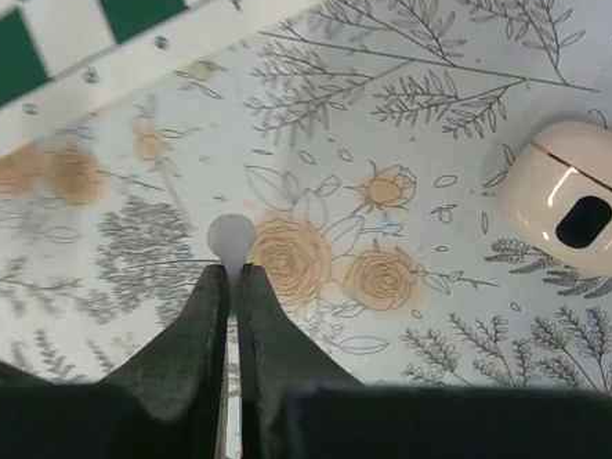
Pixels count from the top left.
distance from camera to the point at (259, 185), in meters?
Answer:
The camera is 0.254 meters from the point at (259, 185).
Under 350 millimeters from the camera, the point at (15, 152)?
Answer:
Yes
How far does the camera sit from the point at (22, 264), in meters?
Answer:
The point at (22, 264) sits about 0.290 meters away.
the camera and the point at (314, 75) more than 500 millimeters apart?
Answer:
No
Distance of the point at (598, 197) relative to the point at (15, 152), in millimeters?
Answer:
246 millimeters or so.
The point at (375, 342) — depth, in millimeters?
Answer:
The camera is 262 millimeters from the point at (375, 342).
